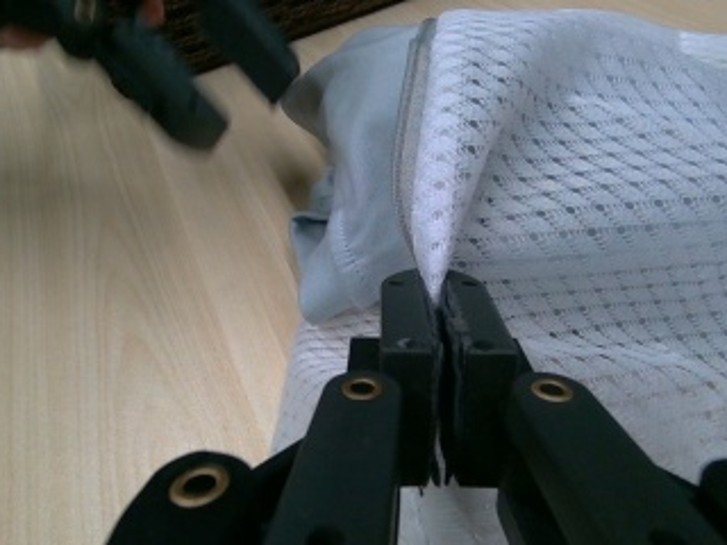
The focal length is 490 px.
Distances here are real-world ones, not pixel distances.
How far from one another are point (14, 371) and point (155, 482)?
19.9 cm

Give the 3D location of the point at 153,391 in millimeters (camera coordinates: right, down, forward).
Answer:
(-82, 47, 195)

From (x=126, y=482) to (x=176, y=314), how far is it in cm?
7.0

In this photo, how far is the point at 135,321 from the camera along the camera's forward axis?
21.9 cm

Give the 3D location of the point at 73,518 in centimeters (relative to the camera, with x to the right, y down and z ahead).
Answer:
(-9.9, 8.4, 16.9)

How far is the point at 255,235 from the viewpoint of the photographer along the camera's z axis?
241mm

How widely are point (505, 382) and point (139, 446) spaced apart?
0.514 feet

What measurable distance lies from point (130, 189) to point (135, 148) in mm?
38

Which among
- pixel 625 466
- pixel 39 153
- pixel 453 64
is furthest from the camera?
pixel 39 153

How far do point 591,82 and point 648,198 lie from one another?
0.140 feet

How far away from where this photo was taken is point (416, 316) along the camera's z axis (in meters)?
0.088

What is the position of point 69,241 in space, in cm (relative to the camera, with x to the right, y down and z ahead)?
(-15.2, -1.6, 25.8)

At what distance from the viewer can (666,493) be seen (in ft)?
0.162

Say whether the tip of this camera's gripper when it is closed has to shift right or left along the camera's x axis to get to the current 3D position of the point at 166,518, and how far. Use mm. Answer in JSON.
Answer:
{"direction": "left", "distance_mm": 33}

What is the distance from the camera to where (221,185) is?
0.882ft

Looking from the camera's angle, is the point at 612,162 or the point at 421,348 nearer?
the point at 421,348

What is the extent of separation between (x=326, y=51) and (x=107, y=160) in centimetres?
16.1

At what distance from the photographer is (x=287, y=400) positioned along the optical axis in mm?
183

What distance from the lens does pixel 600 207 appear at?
5.78 inches

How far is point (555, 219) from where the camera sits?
145 mm

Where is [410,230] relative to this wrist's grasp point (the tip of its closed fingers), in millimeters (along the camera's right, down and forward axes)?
(0, -19, 13)

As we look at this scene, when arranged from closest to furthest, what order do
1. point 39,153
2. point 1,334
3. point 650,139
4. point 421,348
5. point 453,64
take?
1. point 421,348
2. point 453,64
3. point 650,139
4. point 1,334
5. point 39,153

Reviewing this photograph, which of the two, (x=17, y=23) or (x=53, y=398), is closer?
(x=17, y=23)

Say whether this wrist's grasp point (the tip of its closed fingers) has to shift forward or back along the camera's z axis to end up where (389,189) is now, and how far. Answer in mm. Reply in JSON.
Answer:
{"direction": "forward", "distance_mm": 42}

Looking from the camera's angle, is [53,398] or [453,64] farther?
[53,398]

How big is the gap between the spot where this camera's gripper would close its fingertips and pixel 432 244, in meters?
0.016

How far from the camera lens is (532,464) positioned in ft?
0.200
